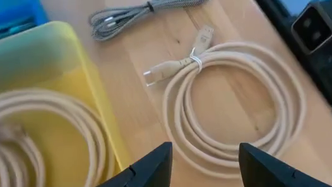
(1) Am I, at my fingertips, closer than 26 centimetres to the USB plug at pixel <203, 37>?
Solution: yes
